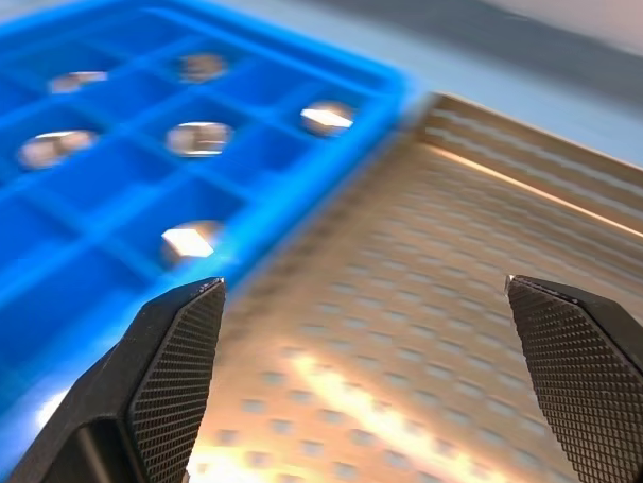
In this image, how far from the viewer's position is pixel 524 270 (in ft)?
0.81

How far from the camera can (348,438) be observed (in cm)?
17.3

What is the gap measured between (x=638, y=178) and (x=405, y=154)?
13.9cm

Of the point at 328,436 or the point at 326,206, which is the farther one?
the point at 326,206

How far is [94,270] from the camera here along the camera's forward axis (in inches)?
7.30

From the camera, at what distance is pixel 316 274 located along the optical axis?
0.22 metres

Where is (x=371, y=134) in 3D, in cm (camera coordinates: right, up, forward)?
(2.8, 6.0, 23.4)

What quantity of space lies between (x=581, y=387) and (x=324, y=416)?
12.1 centimetres

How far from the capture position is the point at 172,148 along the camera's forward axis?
0.25 m

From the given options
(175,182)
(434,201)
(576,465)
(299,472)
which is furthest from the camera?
(434,201)

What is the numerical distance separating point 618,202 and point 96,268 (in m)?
0.30

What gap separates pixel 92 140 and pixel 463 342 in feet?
0.77

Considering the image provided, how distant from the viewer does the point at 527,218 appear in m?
0.27

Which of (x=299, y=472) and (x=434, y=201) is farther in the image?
(x=434, y=201)

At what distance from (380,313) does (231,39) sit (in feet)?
0.69

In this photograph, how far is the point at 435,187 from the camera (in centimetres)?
27.8

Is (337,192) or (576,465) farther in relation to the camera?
(337,192)

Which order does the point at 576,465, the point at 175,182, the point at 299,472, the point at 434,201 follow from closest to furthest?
the point at 576,465, the point at 299,472, the point at 175,182, the point at 434,201

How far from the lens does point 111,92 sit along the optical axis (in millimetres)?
263

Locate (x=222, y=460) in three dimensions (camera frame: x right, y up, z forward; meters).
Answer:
(-0.039, -0.085, 0.162)

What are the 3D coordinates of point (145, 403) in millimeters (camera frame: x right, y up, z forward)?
(-26, -24, 62)

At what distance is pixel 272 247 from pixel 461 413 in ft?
0.38

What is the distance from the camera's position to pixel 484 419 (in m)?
0.18
